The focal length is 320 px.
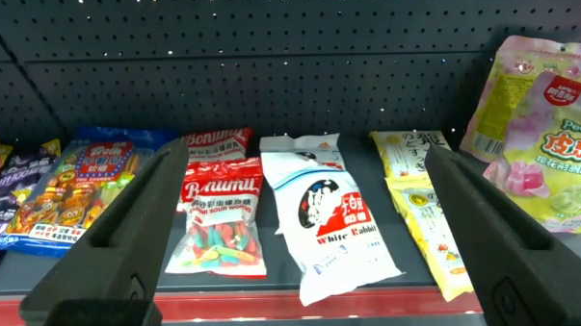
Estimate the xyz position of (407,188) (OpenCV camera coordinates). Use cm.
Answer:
(18.1, 4.1, 49.3)

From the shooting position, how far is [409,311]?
16.52 inches

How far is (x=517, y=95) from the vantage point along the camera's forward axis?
0.489 metres

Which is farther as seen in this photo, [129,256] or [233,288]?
[233,288]

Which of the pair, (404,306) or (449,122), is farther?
(449,122)

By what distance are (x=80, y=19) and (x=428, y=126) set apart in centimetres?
59.0

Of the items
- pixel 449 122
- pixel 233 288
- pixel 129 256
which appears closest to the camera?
pixel 129 256

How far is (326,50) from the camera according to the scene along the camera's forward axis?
480mm

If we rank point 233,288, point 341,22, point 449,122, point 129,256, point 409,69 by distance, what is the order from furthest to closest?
point 449,122, point 409,69, point 341,22, point 233,288, point 129,256

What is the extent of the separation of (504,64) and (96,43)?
1.997ft

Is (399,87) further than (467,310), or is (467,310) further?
(399,87)

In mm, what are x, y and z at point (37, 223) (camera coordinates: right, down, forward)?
(-343, 82, 415)

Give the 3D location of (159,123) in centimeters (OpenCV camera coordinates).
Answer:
(-23.7, -7.1, 56.2)

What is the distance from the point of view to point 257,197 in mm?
466

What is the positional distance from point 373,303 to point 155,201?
38.7cm

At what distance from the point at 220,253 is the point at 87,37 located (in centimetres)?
36.5

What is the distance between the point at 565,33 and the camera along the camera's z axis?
47.1cm

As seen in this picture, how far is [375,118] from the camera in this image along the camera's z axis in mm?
575

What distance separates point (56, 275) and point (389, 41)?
1.631 feet

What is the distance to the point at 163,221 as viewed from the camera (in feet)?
0.328

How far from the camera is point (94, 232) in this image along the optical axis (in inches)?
3.10

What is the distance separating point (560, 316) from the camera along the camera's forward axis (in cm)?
6.6

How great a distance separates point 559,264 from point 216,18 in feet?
1.521
